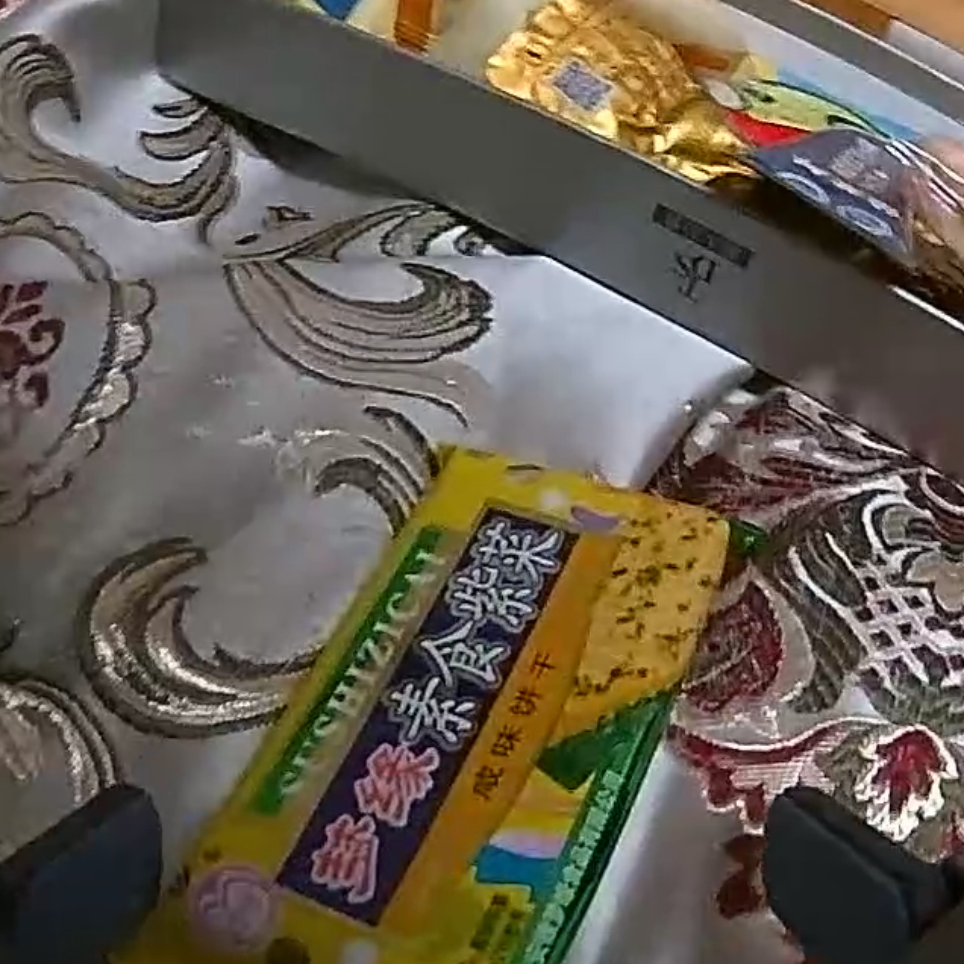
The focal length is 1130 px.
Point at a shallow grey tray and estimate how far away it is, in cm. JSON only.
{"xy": [769, 296], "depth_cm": 23.1}
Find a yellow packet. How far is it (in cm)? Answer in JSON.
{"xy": [381, 905], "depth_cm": 13.8}
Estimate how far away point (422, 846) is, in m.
0.14
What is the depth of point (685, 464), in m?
0.21
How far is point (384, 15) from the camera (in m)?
0.27
